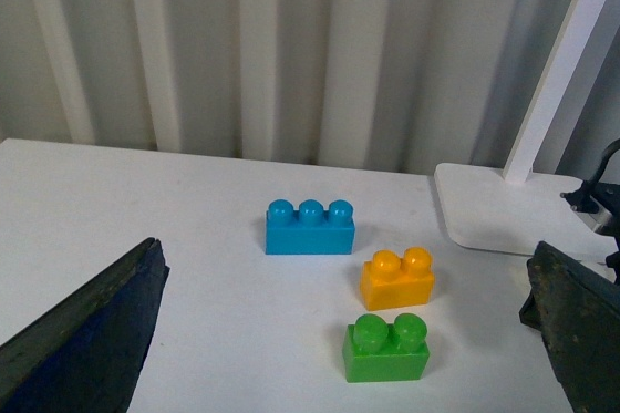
the yellow block at (x=395, y=278) width across - 0.072m
the blue brick at (x=309, y=226) width across - 0.064m
estimated depth of the pole at (x=568, y=44) - 0.495m
length of the blue brick at (x=309, y=226) - 0.096m
which nearer the yellow block at (x=395, y=278) or the green brick at (x=386, y=348) - the green brick
